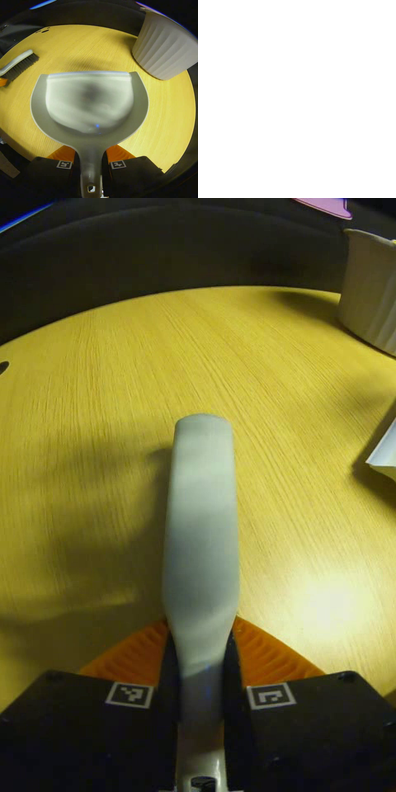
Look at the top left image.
### The spot at pixel [110, 108] is how far from the camera in inches?
6.7

### Which is further into the scene, the grey-white dustpan at [90, 101] or the spot at pixel [130, 162]?
grey-white dustpan at [90, 101]

### depth of the spot at pixel [58, 146]
Give it in inches.
6.4

